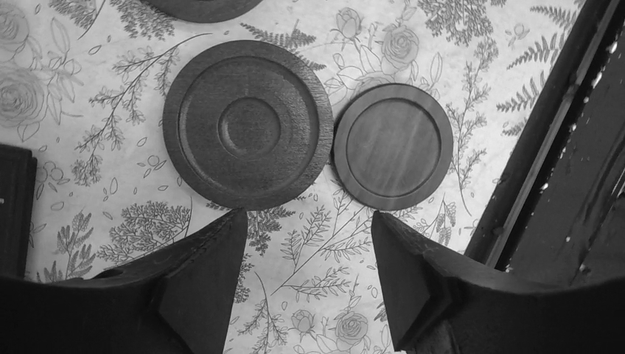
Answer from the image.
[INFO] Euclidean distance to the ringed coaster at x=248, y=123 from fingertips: 9 centimeters
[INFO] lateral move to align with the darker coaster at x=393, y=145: right by 6 centimeters
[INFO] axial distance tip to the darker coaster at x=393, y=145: 8 centimeters
